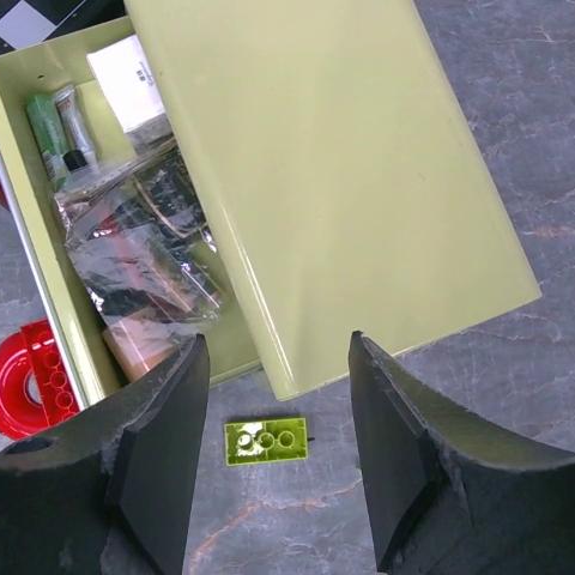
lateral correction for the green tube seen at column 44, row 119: left
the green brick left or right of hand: left
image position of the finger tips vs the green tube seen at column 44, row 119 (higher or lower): lower
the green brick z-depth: 0.415m
